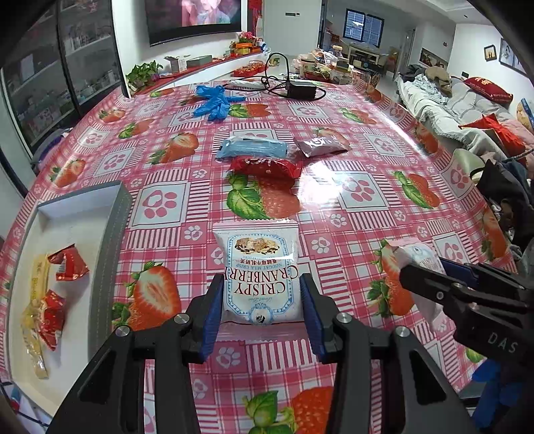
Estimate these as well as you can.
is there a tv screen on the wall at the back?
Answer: Yes, at the top left.
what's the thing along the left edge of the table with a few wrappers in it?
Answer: It's a white tray or shallow bin with a grey rim.
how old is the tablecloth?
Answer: Can't tell from a photo.
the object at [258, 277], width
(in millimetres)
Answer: Approx. 41 mm.
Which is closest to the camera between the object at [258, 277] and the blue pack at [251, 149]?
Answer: The object at [258, 277].
